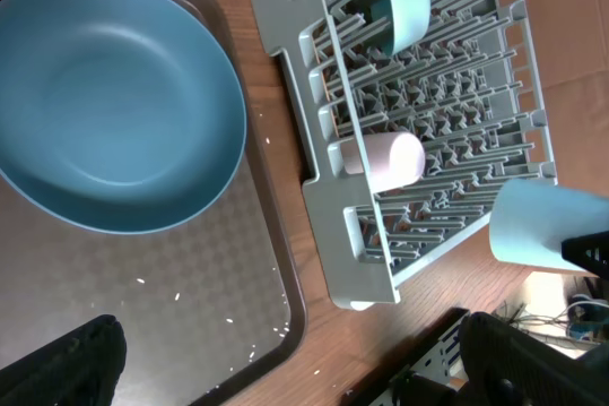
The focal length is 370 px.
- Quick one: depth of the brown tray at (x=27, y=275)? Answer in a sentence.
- The brown tray lies at roughly 281 mm from the camera.
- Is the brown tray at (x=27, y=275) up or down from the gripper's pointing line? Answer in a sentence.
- For pointing at the brown tray at (x=27, y=275), the required vertical shift in the tool frame is down.
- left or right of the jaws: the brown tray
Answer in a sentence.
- Measured against the claw, the brown tray lies left.
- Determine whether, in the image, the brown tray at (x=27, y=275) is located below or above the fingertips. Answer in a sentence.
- The brown tray at (x=27, y=275) appears above the fingertips in the image.
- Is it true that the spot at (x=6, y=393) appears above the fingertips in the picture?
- No.
